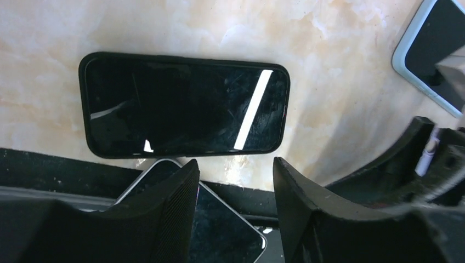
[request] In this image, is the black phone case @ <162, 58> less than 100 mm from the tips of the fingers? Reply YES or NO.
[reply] YES.
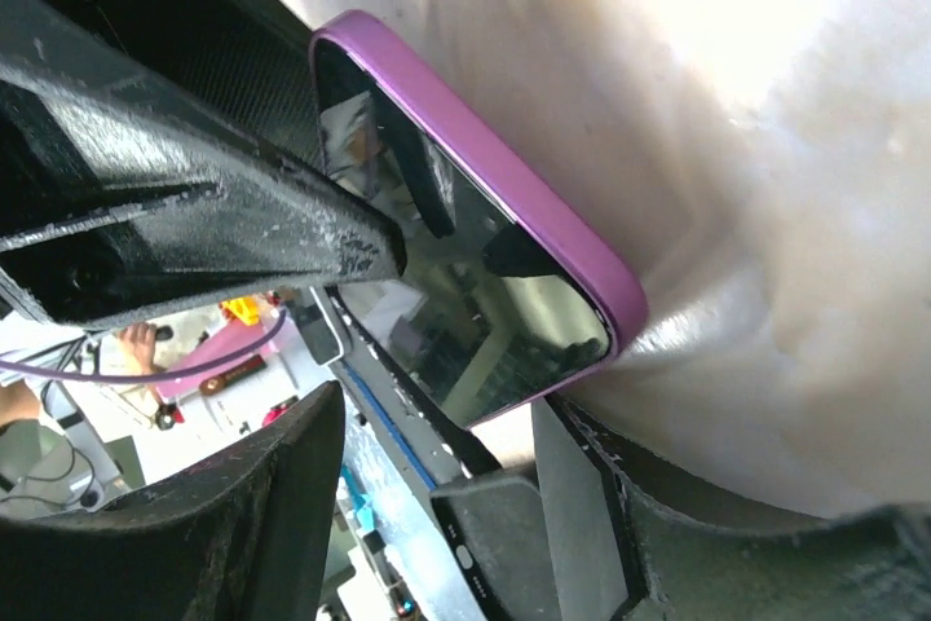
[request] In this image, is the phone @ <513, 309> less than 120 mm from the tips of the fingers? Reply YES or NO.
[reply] YES.
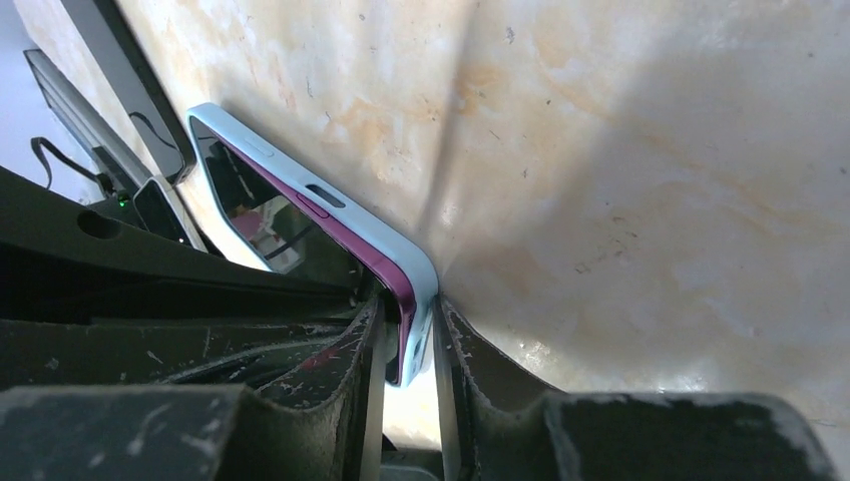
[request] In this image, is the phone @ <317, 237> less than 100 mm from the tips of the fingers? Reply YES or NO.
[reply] YES.
